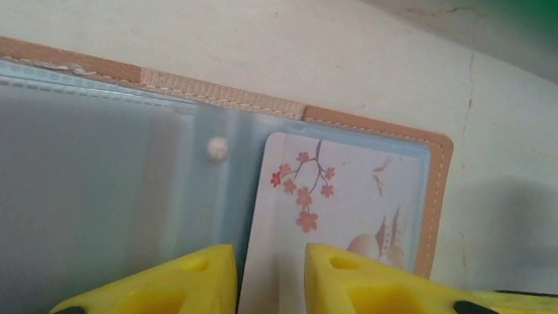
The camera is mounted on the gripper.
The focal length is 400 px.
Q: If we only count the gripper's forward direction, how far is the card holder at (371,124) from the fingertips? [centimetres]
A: 3.9
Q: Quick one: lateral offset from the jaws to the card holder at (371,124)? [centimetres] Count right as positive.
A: 3.2
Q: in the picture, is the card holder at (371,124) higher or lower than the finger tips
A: higher
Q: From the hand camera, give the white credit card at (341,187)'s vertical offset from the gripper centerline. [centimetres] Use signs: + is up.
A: 0.5
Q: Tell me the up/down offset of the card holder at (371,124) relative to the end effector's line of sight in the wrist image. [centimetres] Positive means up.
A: 1.7
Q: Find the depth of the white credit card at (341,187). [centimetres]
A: 11.2
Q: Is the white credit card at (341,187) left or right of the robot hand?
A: right
